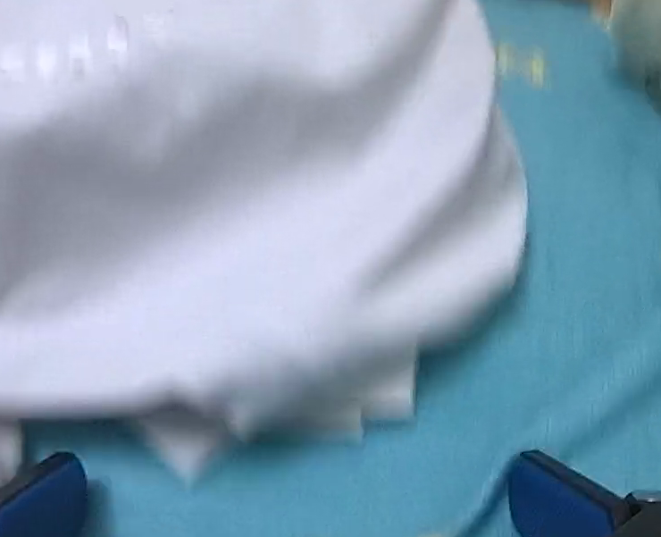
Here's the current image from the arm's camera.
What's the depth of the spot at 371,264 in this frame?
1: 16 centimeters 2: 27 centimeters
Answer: 1
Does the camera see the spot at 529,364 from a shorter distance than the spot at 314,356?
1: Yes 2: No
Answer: 2
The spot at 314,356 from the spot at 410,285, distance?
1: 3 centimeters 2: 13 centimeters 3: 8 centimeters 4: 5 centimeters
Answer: 1
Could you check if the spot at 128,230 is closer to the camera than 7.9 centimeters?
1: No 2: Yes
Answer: 1
